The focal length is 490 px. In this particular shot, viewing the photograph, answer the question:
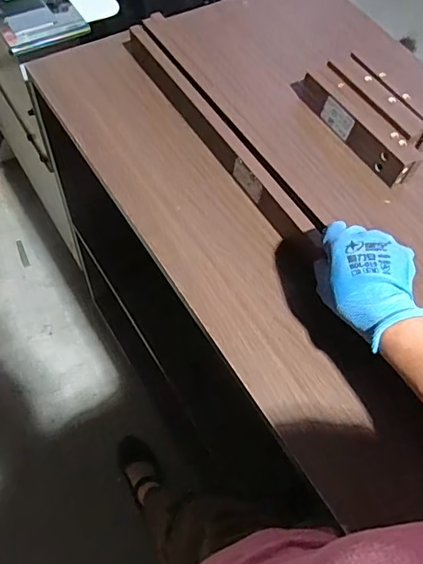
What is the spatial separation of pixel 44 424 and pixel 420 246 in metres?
1.15

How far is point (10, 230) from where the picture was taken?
5.510 ft

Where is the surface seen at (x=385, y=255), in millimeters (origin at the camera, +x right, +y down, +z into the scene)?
(174, -27, 488)

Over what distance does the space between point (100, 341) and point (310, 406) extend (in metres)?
1.06

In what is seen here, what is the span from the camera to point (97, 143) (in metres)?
0.70

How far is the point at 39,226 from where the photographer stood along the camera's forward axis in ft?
5.56

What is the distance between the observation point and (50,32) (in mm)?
863

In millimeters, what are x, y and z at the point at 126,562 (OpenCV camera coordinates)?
(-218, 723, 1254)

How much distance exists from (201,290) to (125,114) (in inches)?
12.74

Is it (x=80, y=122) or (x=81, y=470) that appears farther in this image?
(x=81, y=470)

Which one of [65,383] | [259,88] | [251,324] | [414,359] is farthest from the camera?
[65,383]

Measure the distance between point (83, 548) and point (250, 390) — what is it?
3.262ft

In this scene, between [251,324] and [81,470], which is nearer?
[251,324]

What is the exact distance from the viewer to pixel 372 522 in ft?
1.59

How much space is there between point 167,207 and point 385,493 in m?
0.43

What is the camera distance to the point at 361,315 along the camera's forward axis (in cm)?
48.2

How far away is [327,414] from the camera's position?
53.6 centimetres

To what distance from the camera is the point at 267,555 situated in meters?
0.42

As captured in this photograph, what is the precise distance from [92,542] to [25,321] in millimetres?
668

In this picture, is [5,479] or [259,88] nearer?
[259,88]

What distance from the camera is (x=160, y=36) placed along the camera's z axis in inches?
30.57

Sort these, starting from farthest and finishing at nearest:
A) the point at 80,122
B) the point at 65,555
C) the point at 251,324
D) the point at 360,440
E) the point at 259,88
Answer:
the point at 65,555, the point at 259,88, the point at 80,122, the point at 251,324, the point at 360,440

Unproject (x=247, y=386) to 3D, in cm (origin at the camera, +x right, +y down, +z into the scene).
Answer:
(4.1, 11.7, 54.5)
